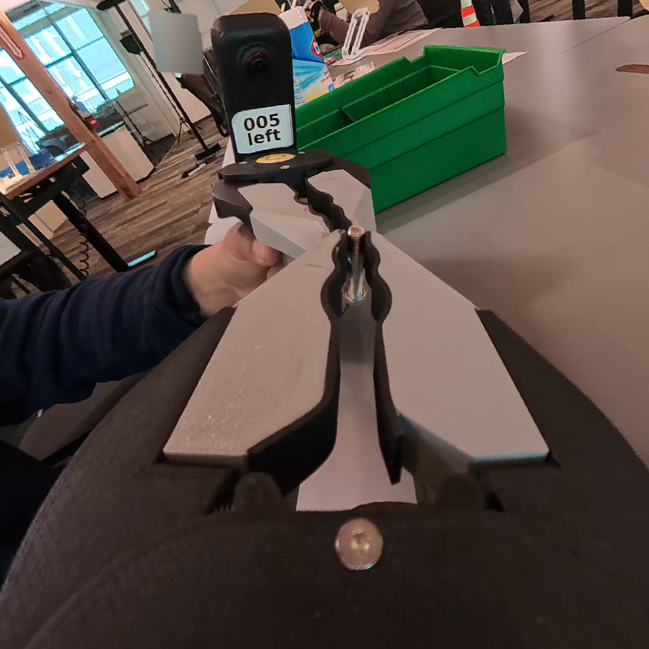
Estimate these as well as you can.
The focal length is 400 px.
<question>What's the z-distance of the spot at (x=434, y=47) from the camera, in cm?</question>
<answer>Around 45.5 centimetres.</answer>
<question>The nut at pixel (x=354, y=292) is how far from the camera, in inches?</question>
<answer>Estimated at 5.7 inches.</answer>
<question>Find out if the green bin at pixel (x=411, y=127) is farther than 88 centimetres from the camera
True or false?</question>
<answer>False</answer>
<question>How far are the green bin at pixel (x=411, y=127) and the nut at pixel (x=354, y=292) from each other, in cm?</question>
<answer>Around 28.6 centimetres, point to point.</answer>
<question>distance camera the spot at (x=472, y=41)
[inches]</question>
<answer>Looks like 32.2 inches.</answer>
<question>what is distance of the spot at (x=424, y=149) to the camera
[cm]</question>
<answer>Its depth is about 37.2 centimetres.</answer>
